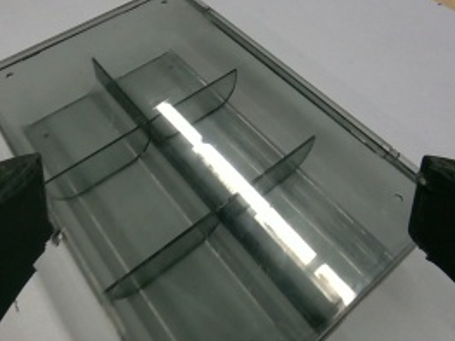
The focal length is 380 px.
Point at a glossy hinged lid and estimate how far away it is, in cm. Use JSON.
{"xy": [229, 193], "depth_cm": 19.6}
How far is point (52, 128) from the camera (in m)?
0.222
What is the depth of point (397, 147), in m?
0.211
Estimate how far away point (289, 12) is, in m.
0.280
